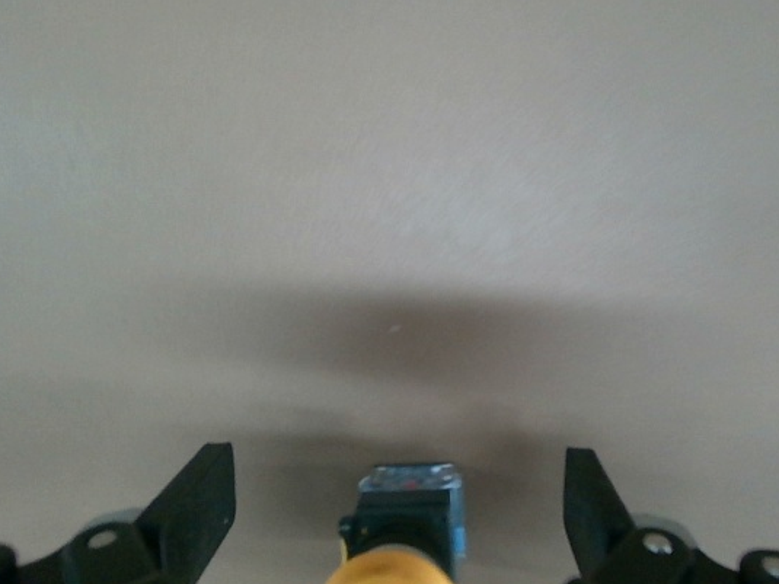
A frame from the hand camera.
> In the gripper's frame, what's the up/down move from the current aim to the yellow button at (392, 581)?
down by 2.3 centimeters
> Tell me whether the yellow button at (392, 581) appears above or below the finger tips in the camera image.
below
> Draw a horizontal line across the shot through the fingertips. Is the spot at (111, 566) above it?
no
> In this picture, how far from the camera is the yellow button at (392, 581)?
about 14.7 centimeters
